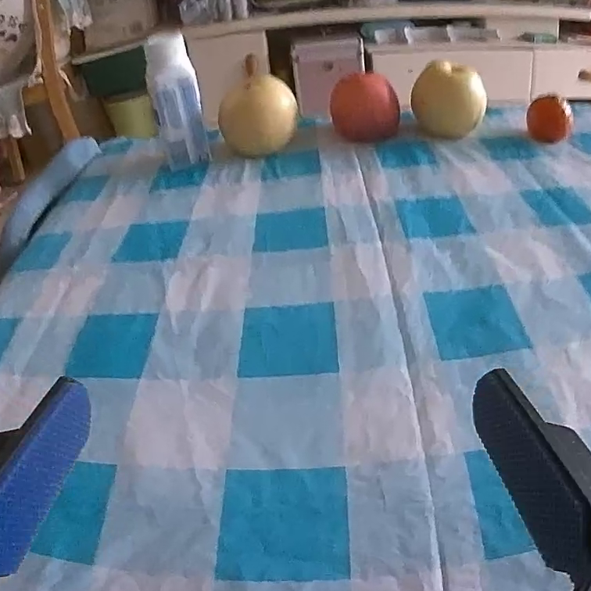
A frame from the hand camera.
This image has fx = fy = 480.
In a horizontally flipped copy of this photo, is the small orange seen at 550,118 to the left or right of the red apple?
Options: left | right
left

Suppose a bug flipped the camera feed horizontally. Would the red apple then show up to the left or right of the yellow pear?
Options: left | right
left

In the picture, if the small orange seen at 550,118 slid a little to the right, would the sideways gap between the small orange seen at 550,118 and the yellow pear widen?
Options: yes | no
yes

